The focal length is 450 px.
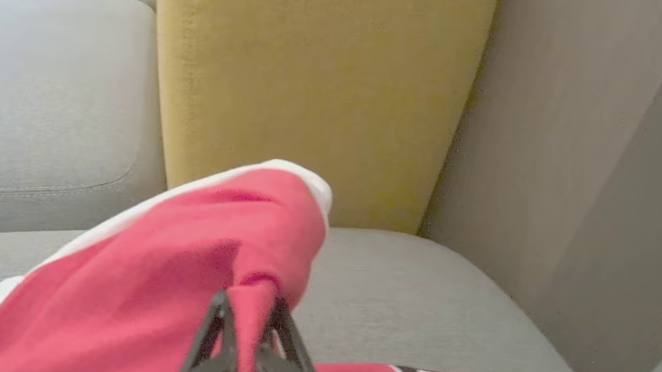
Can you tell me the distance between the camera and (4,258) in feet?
0.932

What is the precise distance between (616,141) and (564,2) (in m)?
0.108

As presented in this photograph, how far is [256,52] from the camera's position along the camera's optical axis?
42.0 centimetres

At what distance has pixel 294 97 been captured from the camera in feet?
1.477

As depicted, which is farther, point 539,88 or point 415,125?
point 415,125

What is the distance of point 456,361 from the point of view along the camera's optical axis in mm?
303

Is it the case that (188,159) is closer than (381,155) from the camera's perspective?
Yes

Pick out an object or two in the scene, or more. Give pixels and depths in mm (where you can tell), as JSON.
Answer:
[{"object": "jersey", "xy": [172, 284]}, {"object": "beige wall", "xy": [613, 129], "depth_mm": 360}]

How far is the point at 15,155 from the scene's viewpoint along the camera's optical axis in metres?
0.476

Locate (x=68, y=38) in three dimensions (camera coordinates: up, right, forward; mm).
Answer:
(295, -511, 851)

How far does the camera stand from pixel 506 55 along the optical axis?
43.3 centimetres

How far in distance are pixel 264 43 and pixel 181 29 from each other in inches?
2.90

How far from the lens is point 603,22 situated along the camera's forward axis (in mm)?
350

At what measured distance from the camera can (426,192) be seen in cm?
55.6

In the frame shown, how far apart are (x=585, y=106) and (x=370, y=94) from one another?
18.2 centimetres

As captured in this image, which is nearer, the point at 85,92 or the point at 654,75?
the point at 654,75

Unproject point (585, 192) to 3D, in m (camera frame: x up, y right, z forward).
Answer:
(-0.008, 0.192, 0.384)

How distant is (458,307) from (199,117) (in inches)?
11.38
